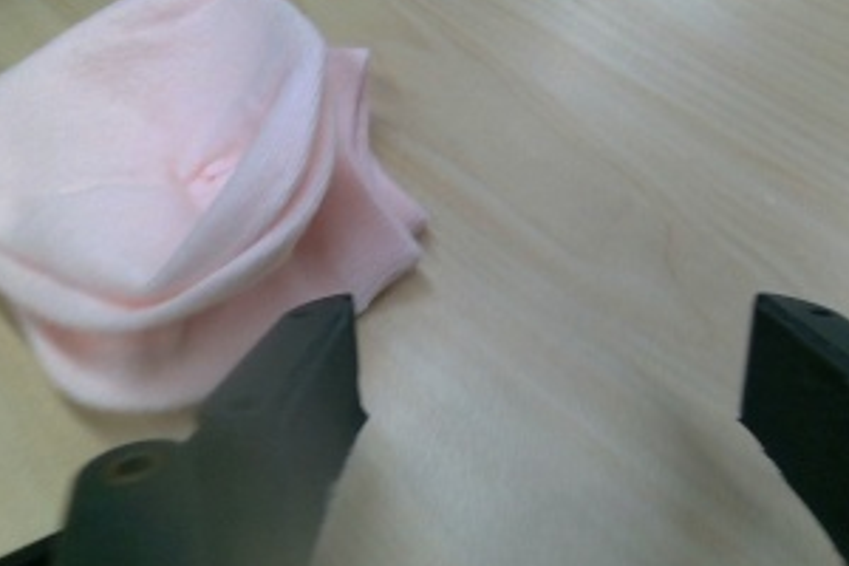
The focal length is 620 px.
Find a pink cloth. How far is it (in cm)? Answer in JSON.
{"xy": [151, 182], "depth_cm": 11.7}
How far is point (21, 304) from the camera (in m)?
0.110
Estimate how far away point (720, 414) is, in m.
0.121
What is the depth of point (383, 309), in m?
0.131
